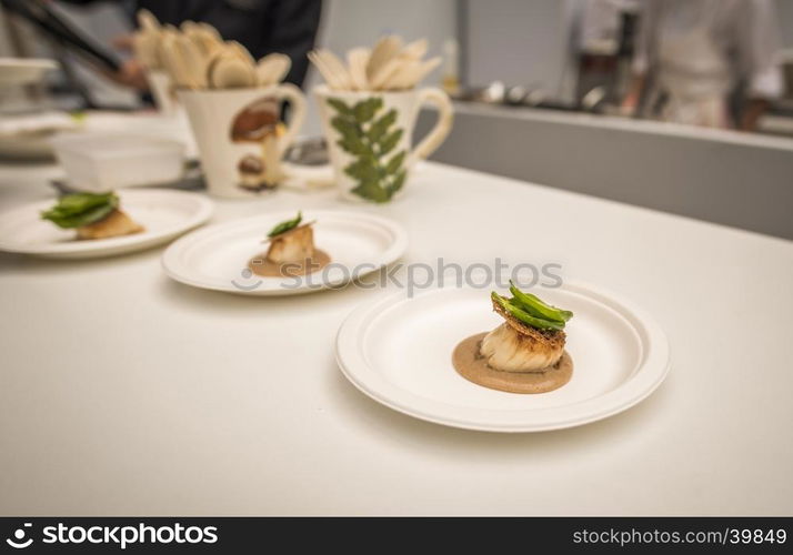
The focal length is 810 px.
The object referred to as the green vegetable slice located at (81, 209) is roughly 2.3 inches long.
The estimated depth of the seared scallop located at (521, 345) from the camera is 16.4 inches.
Out of the food on small plate located at (519, 347) and the white ceramic mug located at (378, 138), closest to the camera is the food on small plate.
From the image, the width of the white ceramic mug located at (378, 138) is estimated at 4.4 inches.
